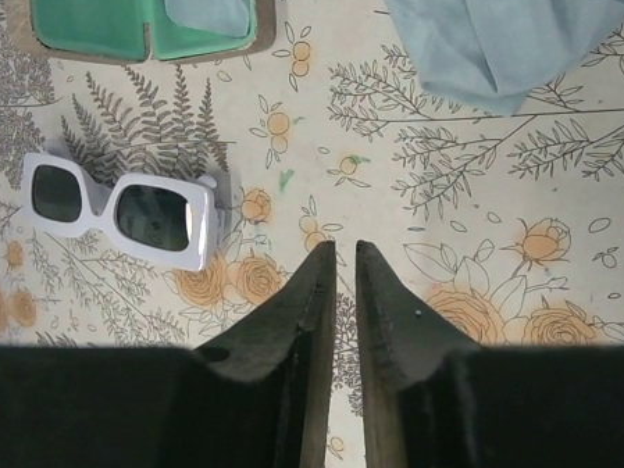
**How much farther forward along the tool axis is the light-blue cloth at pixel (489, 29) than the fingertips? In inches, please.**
3.7 inches

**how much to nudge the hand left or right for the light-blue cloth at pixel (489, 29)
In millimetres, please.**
right by 55 millimetres

